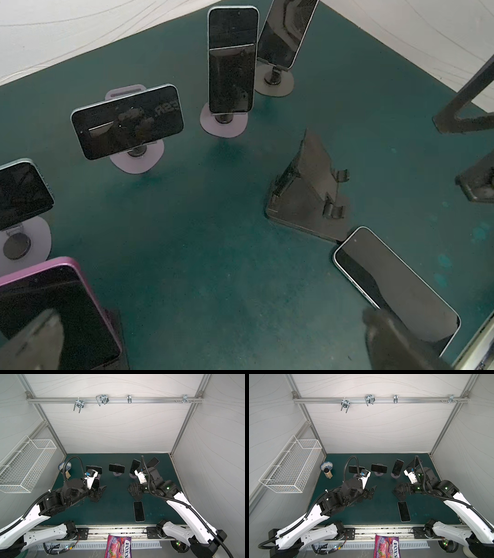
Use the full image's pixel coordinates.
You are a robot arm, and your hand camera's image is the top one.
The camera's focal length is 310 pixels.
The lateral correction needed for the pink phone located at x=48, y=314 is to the left.
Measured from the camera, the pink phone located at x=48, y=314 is 0.090 m away.
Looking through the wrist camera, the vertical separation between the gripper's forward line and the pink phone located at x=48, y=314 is 0.008 m up.
